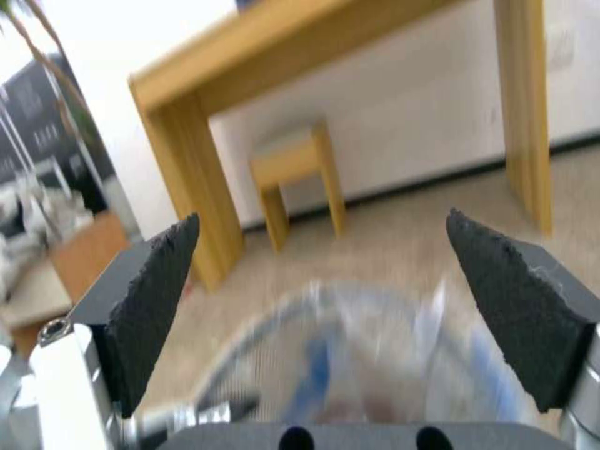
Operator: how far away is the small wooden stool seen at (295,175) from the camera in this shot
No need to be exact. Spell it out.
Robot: One hundred thirty-nine centimetres
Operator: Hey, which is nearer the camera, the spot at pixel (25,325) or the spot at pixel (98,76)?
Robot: The spot at pixel (25,325)
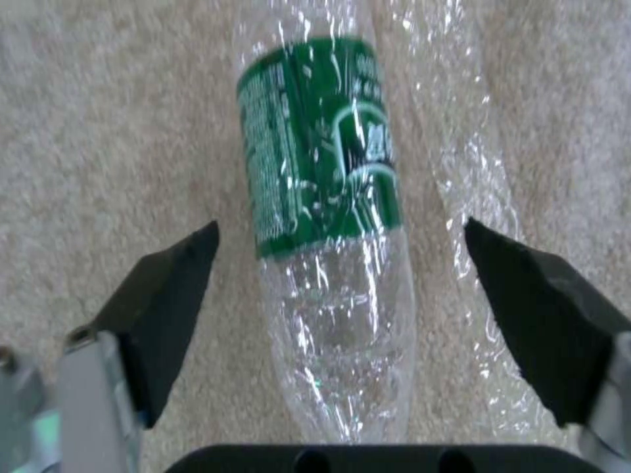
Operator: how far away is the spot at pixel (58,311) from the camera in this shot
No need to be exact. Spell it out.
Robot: Fourteen centimetres
